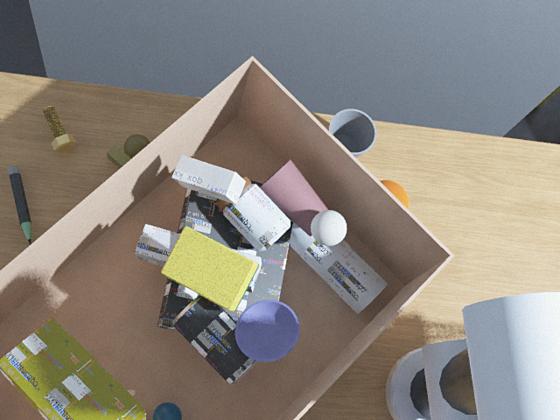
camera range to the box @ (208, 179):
1.2 meters.
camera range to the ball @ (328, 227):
1.2 meters.
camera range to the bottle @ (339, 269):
1.3 meters.
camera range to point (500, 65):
1.8 meters.
